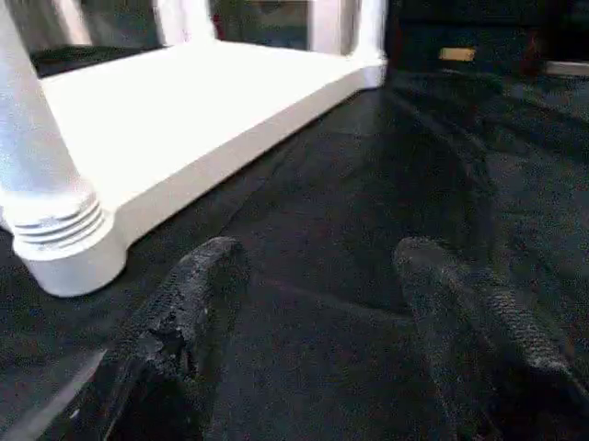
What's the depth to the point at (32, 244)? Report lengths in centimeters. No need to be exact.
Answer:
The point at (32, 244) has a depth from the camera of 19cm.
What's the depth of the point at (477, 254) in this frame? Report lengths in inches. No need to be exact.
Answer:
The range from the camera to the point at (477, 254) is 10in.
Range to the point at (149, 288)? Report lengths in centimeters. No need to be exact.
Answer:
The point at (149, 288) appears at a camera distance of 22cm.
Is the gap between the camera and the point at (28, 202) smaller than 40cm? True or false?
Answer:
true
